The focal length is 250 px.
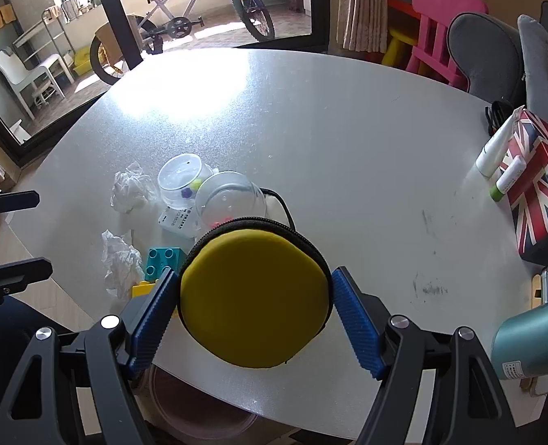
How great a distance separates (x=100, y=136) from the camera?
0.335 meters

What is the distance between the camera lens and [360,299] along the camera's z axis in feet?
0.298

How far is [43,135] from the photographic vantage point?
1009mm

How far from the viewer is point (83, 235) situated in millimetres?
239

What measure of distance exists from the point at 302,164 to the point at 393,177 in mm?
102

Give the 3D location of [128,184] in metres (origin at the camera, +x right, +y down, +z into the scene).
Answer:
(-0.148, -0.037, 0.224)

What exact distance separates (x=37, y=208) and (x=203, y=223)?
1.063 ft

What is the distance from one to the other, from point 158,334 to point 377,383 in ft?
0.551

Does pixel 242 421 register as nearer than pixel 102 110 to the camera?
Yes

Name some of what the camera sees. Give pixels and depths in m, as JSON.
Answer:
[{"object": "yellow case", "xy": [255, 296], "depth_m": 0.108}]

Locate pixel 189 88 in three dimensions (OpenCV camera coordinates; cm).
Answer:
(-14.3, -23.0, 37.0)

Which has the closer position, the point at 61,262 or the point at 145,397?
the point at 61,262

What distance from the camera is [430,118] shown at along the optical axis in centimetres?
29.4

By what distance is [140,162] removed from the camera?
0.946ft

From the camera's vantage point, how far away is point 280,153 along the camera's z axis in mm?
274

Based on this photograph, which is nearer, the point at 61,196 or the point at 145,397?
the point at 61,196

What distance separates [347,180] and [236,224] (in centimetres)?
17.0

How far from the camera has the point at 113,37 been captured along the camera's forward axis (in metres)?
0.934
